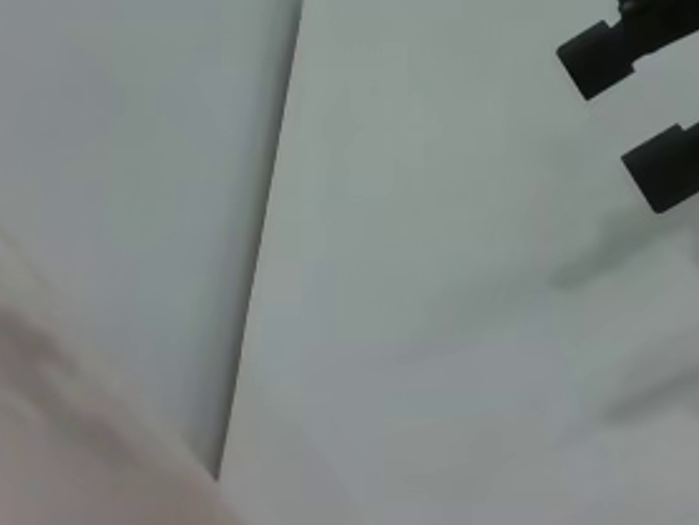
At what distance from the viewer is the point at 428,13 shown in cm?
66.7

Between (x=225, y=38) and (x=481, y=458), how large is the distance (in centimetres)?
26.2

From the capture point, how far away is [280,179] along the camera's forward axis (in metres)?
0.631

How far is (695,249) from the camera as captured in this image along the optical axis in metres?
0.497

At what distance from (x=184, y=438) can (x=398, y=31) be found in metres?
0.224

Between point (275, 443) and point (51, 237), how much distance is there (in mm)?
102

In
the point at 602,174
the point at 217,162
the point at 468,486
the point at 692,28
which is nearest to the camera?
the point at 692,28

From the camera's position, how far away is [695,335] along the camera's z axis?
18.61 inches

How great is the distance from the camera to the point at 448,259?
548 millimetres

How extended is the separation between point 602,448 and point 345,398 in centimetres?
9.9

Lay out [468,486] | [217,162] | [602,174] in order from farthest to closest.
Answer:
[217,162] > [602,174] > [468,486]

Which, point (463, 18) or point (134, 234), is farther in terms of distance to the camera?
point (463, 18)

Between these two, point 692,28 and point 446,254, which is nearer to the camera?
point 692,28

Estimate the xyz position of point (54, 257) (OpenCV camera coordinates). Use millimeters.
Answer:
(-97, -2, 505)

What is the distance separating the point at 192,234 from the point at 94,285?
0.077 metres

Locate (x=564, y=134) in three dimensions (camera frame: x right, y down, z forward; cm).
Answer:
(8.0, -4.8, 56.7)

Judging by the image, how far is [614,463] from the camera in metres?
0.453

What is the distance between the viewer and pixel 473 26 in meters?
0.645

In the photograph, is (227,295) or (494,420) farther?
(227,295)

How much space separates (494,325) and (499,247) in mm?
37

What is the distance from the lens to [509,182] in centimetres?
56.2

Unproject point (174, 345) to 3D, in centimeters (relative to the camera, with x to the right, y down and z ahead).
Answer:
(-6.3, 3.0, 55.5)

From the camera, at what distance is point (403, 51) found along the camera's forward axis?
0.655 meters
